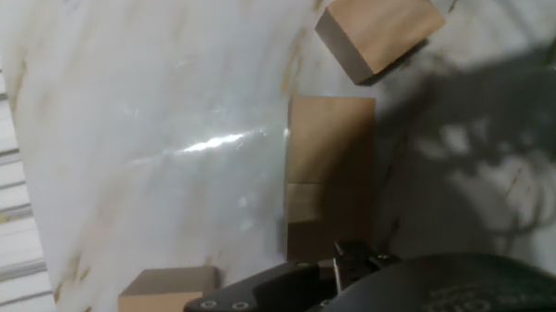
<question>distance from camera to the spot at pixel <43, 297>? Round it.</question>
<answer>~0.34 m</answer>
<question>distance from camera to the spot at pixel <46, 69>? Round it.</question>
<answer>~0.34 m</answer>
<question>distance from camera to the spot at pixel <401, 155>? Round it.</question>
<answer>~0.35 m</answer>
